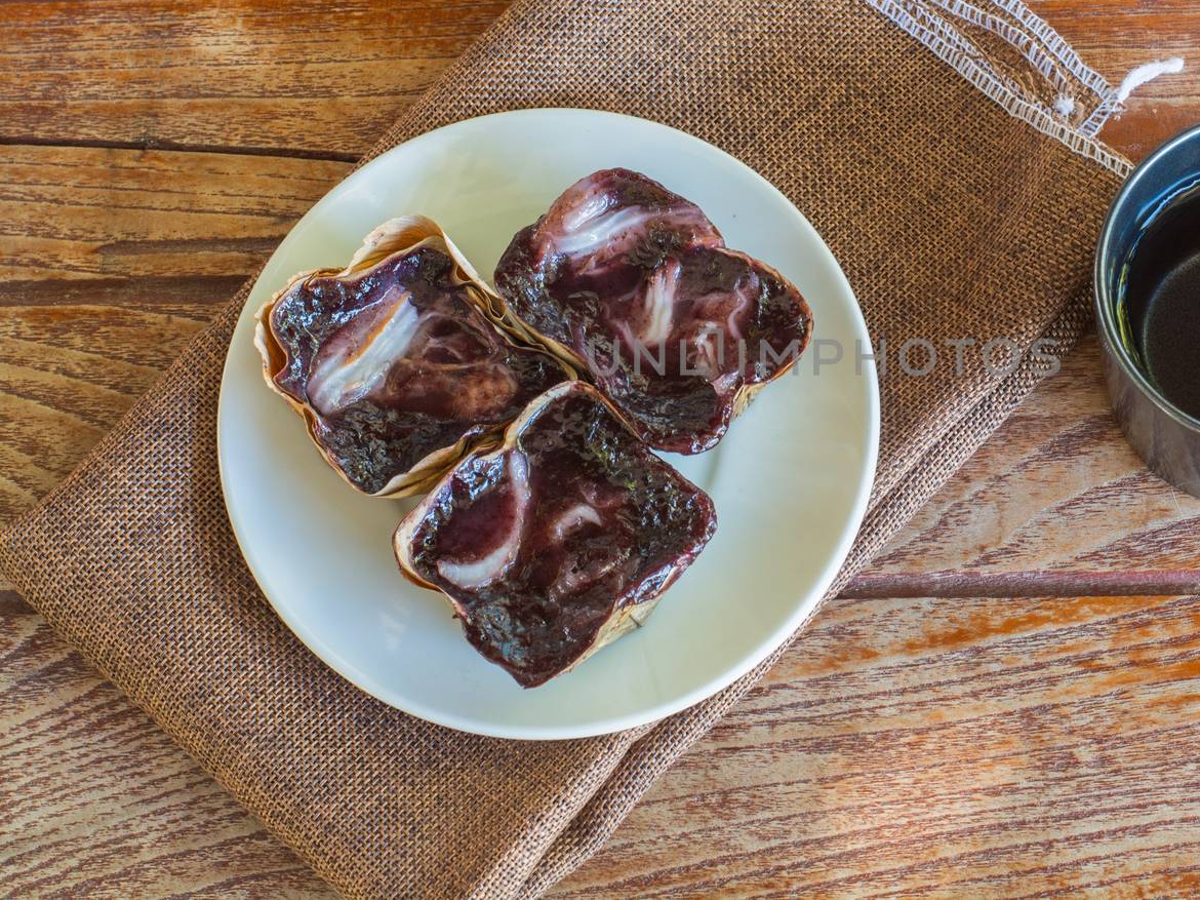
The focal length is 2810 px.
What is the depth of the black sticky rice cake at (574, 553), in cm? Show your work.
Endpoints: (649, 447), (466, 638)
True span ≈ 6.6 cm
Span in the image = √((649 − 466)² + (638 − 447)²) = 265 px
Distance = focal length × true span / span in the image = 2810 × 6.6 / 265 = 70.0 cm
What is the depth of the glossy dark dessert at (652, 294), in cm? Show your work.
Endpoints: (552, 202), (752, 396)
True span ≈ 7.0 cm
Span in the image = √((752 − 552)² + (396 − 202)²) = 279 px
Distance = focal length × true span / span in the image = 2810 × 7.0 / 279 = 70.5 cm
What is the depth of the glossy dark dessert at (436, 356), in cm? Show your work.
Endpoints: (312, 440), (500, 296)
True span ≈ 6.0 cm
Span in the image = √((500 − 312)² + (440 − 296)²) = 237 px
Distance = focal length × true span / span in the image = 2810 × 6.0 / 237 = 71.1 cm
